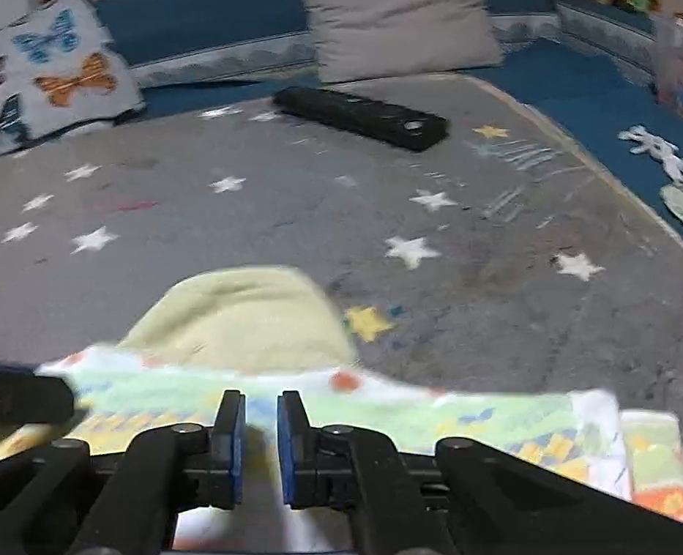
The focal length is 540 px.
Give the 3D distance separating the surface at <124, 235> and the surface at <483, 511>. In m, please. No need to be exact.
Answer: around 0.30 metres
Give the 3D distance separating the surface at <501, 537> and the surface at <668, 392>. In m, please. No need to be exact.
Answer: around 0.17 metres
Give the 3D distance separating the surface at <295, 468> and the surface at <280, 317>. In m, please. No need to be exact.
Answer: around 0.13 metres
